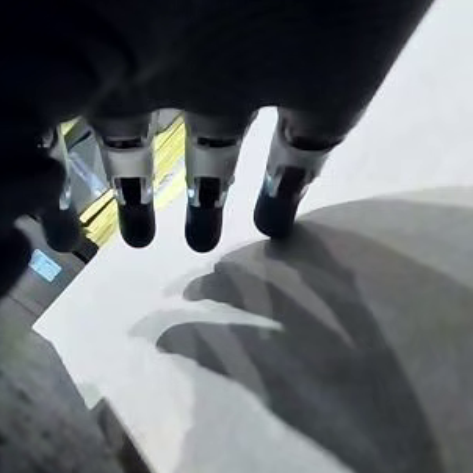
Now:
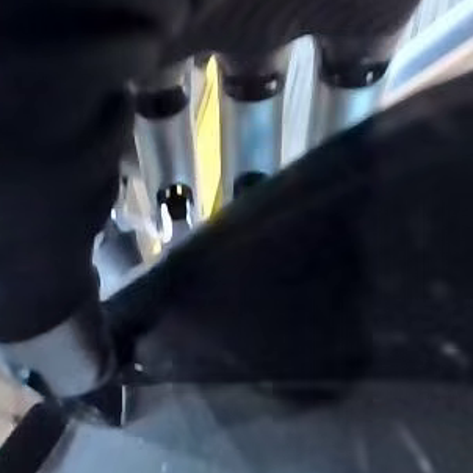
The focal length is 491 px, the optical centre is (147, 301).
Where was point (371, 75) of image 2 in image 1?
on the gripper
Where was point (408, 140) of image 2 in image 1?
moved
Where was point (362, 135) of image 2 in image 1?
moved
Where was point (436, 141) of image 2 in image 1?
moved
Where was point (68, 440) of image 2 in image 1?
out of view
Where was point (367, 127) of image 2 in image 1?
moved
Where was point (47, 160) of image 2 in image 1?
on the gripper
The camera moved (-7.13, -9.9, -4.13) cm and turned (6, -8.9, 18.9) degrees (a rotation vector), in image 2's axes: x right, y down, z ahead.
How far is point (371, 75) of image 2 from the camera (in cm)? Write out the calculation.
Match in image 1: it moves with the camera, so can't triangulate
Depth by eye ≈ 9.4 cm
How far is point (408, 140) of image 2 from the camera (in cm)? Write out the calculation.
Match in image 1: it moved, so can't triangulate
Depth by eye ≈ 9.6 cm
